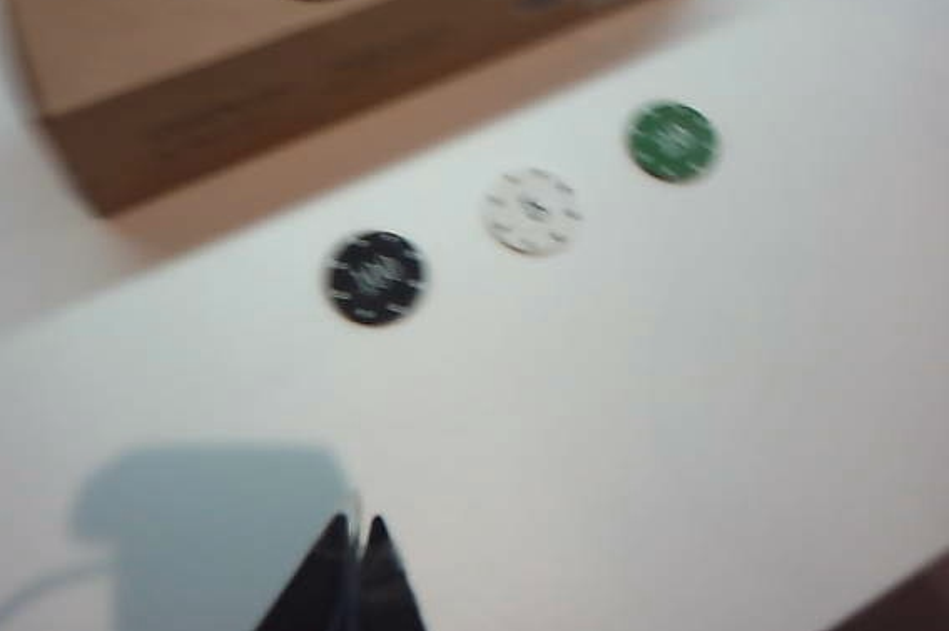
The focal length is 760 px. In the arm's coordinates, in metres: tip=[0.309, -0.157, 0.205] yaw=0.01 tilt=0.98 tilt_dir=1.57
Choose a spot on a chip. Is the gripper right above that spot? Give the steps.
Chip: at (672, 142)
Spot straight below the gripper: (385, 600)
Gap right in the picture: about 0.115 m
Gap up in the picture: about 0.181 m
Picture right, in the arm's axes = (cos(yaw), sin(yaw)) = (cos(0.01), sin(0.01)) = (1.000, 0.010)
Picture up, in the arm's axes = (-sin(yaw), cos(yaw)) = (-0.010, 1.000)
Move = gap right * picture right + gap up * picture up = 0.115 * (1.000, 0.010) + 0.181 * (-0.010, 1.000) = (0.113, 0.182) m
Target = tip + move = (0.309, -0.157) + (0.113, 0.182) = (0.422, 0.025) m
Distance to move = sqrt(0.113^2 + 0.182^2) = 0.214 m
Lined up (within 0.02 m)? 0.214 >= 0.02, so no
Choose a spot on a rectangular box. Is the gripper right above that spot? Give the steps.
Rectangular box: at (381, 27)
Spot straight below the gripper: (385, 600)
Gap right in the picture: about -0.009 m
Gap up in the picture: about 0.186 m
Picture right, in the arm's axes = (cos(yaw), sin(yaw)) = (cos(0.01), sin(0.01)) = (1.000, 0.010)
Picture up, in the arm's axes = (-sin(yaw), cos(yaw)) = (-0.010, 1.000)
Move = gap right * picture right + gap up * picture up = -0.009 * (1.000, 0.010) + 0.186 * (-0.010, 1.000) = (-0.011, 0.186) m
Target = tip + move = (0.309, -0.157) + (-0.011, 0.186) = (0.298, 0.029) m
Distance to move = sqrt((-0.011)^2 + 0.186^2) = 0.186 m
Lined up (within 0.02 m)? 0.186 >= 0.02, so no
